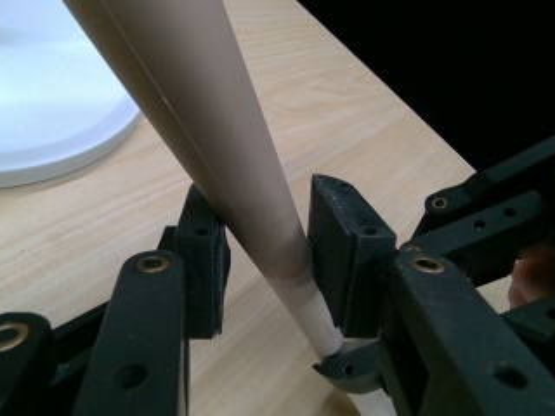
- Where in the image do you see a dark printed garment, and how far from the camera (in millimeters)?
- I can't spot any dark printed garment.
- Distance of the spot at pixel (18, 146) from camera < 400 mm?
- Yes
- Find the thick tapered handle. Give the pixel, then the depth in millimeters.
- (205, 111), 65 mm
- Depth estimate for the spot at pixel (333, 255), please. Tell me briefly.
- The distance from the camera to the spot at pixel (333, 255) is 92 mm.
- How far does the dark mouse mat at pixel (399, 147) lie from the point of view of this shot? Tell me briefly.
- I can't spot any dark mouse mat.
